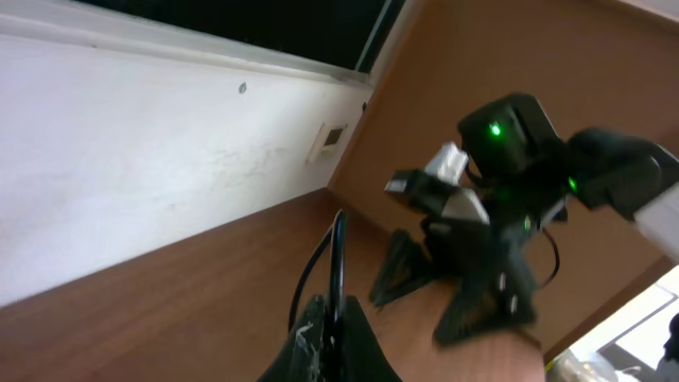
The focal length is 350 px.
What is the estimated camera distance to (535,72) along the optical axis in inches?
33.46

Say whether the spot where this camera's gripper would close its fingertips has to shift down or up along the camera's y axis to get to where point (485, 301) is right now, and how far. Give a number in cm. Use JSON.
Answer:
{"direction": "down", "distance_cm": 4.6}

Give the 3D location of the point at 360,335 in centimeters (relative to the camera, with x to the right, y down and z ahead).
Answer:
(0.4, 2.9, 7.0)

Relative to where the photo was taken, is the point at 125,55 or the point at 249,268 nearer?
the point at 125,55

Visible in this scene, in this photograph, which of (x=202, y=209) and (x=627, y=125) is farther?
(x=627, y=125)

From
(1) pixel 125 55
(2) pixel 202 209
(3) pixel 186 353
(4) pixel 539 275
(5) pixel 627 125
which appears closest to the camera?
(1) pixel 125 55

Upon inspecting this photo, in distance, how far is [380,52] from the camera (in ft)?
3.351

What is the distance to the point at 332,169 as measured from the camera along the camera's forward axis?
1.152m

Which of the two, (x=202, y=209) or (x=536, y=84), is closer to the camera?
(x=202, y=209)

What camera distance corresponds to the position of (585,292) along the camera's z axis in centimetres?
89.9

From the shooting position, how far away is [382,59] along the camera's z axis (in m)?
1.028

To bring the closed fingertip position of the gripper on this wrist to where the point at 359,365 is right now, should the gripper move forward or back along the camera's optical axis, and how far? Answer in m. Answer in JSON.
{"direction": "back", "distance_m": 0.036}

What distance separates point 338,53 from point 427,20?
0.958ft

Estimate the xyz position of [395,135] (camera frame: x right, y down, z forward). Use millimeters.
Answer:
(169, -174, 1062)

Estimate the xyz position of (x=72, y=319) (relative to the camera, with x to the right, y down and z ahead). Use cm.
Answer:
(-37.3, 17.9, 47.5)

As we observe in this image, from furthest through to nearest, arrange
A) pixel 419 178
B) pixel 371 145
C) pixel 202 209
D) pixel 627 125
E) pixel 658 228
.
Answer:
1. pixel 371 145
2. pixel 627 125
3. pixel 202 209
4. pixel 658 228
5. pixel 419 178

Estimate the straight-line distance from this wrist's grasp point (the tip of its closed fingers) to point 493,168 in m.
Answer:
0.260

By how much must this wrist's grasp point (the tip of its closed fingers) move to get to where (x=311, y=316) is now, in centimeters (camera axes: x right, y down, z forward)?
(-0.6, -0.5, -1.8)

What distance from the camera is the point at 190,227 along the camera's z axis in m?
0.691

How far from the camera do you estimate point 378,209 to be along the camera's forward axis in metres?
1.137

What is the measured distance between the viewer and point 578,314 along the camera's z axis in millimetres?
920

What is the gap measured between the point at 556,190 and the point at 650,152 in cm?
7.0

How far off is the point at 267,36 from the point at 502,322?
602mm

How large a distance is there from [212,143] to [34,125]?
10.31 inches

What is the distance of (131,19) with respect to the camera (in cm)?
40.9

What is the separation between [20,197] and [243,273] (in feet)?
1.252

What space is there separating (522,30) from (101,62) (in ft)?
2.935
